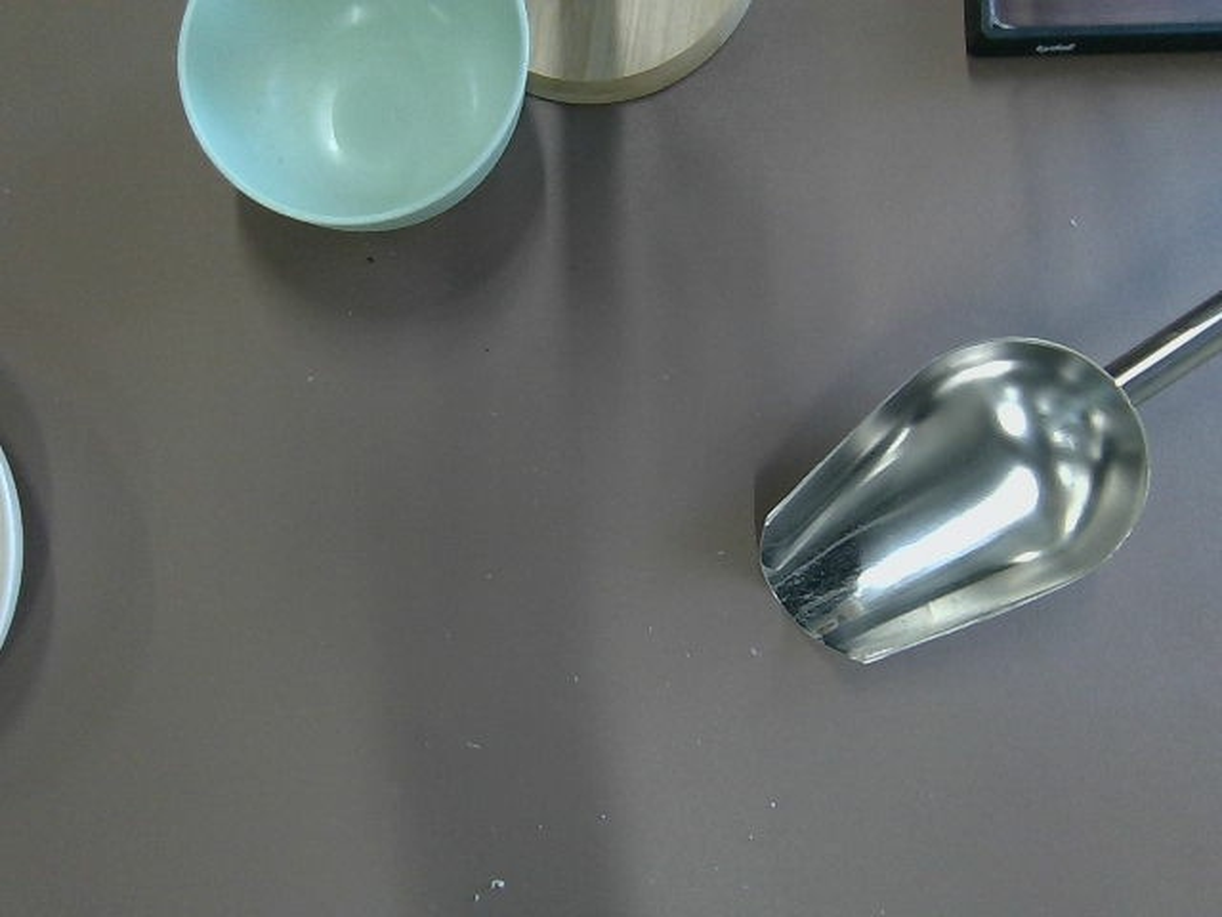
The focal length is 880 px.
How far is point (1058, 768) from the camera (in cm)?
36.1
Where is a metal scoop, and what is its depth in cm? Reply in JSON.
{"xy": [995, 478], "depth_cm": 34.4}
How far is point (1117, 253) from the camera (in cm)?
37.2
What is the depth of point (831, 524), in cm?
35.4
